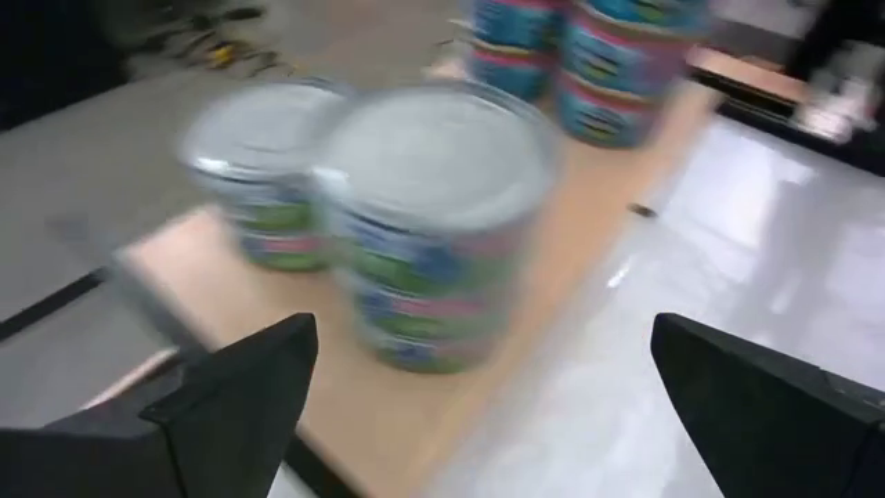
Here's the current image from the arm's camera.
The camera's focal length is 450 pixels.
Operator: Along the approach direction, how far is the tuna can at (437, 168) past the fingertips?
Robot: Around 4.8 cm.
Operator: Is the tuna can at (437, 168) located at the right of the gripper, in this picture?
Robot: No.
